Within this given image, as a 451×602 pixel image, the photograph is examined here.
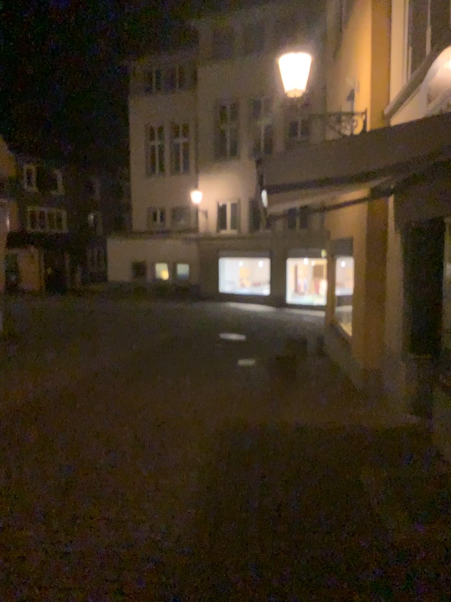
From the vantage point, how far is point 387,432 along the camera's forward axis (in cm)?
490

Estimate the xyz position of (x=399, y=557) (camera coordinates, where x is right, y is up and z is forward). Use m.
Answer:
(0.97, -1.45, 2.80)

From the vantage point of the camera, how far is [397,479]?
152 inches

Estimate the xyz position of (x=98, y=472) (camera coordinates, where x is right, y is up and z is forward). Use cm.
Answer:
(-96, -135, 385)

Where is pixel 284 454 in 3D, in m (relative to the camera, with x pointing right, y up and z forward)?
(0.53, -1.42, 4.52)

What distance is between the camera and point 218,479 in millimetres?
3914

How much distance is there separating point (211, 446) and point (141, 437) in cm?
65

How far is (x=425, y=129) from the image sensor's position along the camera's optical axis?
9.72ft

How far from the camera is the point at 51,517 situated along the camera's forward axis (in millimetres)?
3150

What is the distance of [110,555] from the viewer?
9.23ft

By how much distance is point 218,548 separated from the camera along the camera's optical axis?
2.96 metres

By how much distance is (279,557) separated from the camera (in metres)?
2.85

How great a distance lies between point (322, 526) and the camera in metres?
3.19

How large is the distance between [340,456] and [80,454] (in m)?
2.22

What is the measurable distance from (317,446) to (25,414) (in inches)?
110
